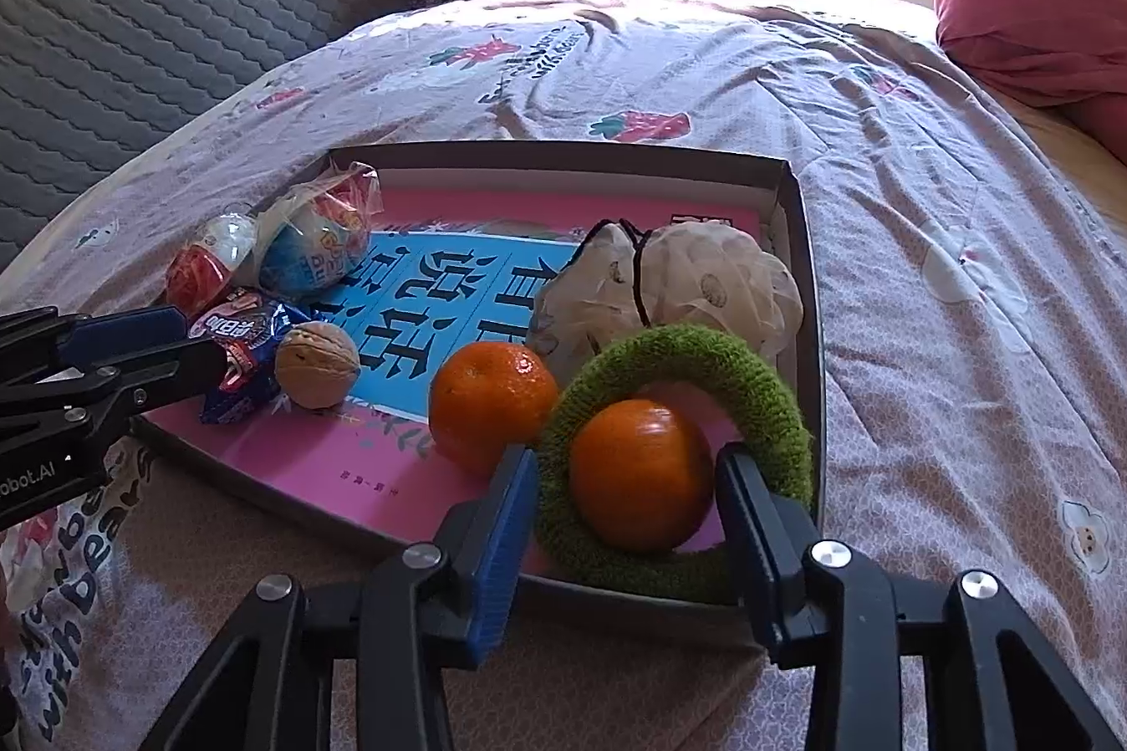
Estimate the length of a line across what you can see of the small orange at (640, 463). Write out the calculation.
Actual size ≈ 3.8 cm
Endpoints: (640, 396), (640, 554)
Size in pixels = 554 − 396 = 158 px
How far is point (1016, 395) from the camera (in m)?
0.158
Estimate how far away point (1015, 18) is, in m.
0.451
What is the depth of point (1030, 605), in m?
0.103
